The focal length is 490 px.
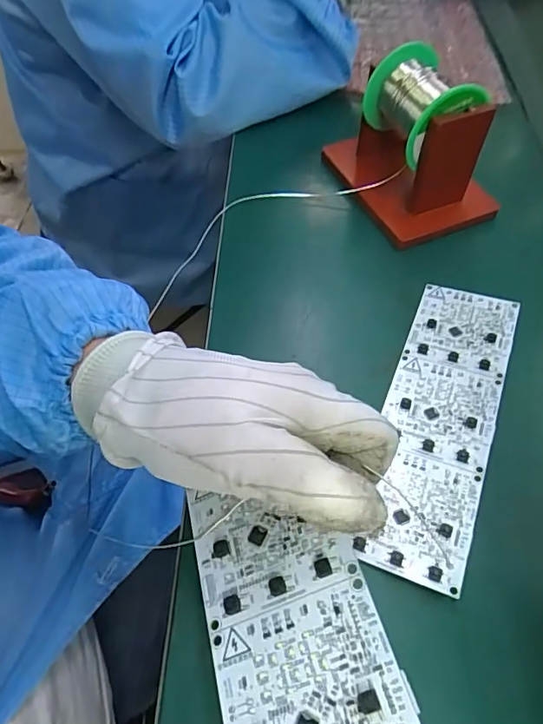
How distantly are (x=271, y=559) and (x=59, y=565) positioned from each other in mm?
204

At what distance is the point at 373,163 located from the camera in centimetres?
44.6

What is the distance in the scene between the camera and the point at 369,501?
180 mm

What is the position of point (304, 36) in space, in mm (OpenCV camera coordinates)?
(32, -316, 480)

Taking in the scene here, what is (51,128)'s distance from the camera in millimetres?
699

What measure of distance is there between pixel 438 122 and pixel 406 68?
0.236 feet

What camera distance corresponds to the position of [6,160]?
5.229 ft

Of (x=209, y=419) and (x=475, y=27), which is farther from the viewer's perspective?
(x=475, y=27)

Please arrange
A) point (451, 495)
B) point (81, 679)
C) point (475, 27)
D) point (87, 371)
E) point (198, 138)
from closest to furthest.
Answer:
1. point (87, 371)
2. point (451, 495)
3. point (81, 679)
4. point (198, 138)
5. point (475, 27)

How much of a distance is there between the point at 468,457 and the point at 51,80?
0.677 m

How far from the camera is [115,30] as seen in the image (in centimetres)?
46.4

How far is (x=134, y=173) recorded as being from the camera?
698 mm

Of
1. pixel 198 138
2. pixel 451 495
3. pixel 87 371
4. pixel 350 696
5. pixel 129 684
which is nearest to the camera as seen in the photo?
pixel 350 696

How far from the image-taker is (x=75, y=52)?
1.710 feet

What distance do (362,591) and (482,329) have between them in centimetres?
22.2

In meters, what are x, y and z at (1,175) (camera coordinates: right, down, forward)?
(-0.917, -0.631, 1.676)

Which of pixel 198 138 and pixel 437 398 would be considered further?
pixel 198 138

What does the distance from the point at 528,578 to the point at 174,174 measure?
0.626 m

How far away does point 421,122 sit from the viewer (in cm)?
35.0

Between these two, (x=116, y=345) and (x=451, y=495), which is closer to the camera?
(x=116, y=345)

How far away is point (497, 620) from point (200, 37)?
524mm

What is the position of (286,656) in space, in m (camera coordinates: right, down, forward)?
(0.006, 0.111, 0.185)

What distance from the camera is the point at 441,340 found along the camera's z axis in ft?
1.130
